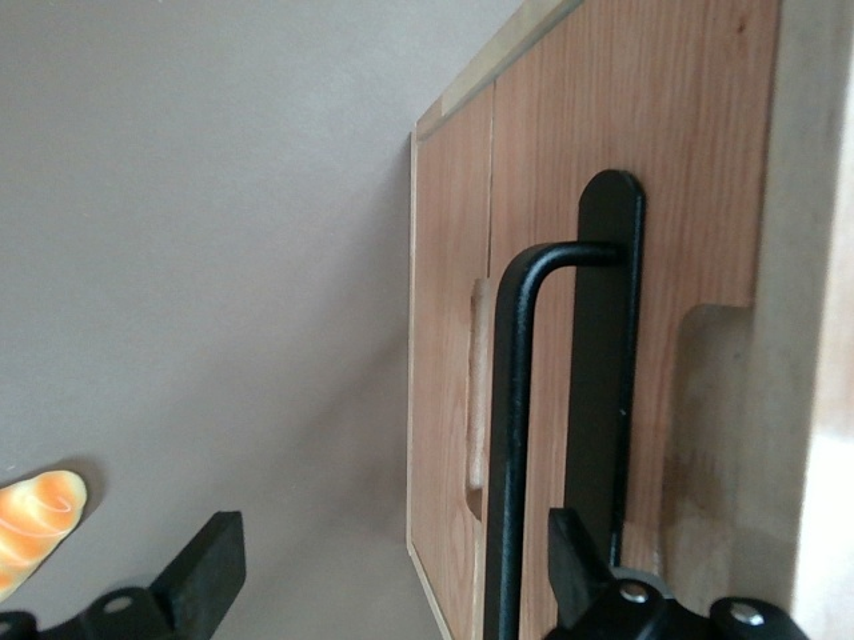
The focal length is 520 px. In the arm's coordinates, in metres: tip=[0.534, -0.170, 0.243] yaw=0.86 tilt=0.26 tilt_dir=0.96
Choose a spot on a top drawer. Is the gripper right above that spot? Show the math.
Top drawer: pixel (681, 146)
Spot straight below the gripper: (332, 358)
Gap right in the picture ≈ 0.060 m
Gap up in the picture ≈ 0.099 m
Picture right, in the arm's axes = (cos(yaw), sin(yaw)) = (cos(0.86), sin(0.86)) = (0.652, 0.758)
Picture up, in the arm's axes = (-sin(yaw), cos(yaw)) = (-0.758, 0.652)
Move = gap right × picture right + gap up × picture up = 0.060 × (0.652, 0.758) + 0.099 × (-0.758, 0.652) = (-0.036, 0.110) m
New position = tip + move = (0.534, -0.170) + (-0.036, 0.110) = (0.498, -0.060) m
Distance to move = √((-0.036)² + 0.110²) = 0.116 m
Lined up (within 0.02 m)? 0.116 ≥ 0.02, so no
